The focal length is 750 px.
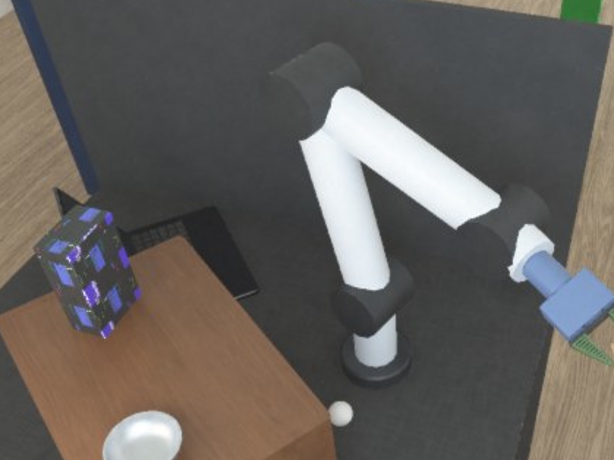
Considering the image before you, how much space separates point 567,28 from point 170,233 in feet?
3.155

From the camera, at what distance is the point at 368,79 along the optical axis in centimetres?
137.5

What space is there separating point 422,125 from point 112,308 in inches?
25.04

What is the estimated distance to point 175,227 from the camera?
5.665ft

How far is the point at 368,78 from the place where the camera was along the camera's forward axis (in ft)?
4.504

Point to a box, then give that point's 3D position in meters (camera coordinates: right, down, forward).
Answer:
[88, 270], at (-0.298, 0.057, 1.084)

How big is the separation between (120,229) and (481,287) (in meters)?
0.802

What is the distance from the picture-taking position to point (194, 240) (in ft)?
5.535

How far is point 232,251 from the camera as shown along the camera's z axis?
5.413 ft

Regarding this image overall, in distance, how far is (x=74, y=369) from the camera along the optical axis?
1.113 metres

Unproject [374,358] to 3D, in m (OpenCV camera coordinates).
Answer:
(0.120, 0.230, 1.327)

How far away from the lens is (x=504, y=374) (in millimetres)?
1338

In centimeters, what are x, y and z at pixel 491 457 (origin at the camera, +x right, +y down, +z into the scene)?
(30.9, 38.5, 121.4)

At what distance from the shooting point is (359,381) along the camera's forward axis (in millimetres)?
1342

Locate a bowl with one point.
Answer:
[142,446]

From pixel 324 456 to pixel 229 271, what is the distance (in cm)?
63.2
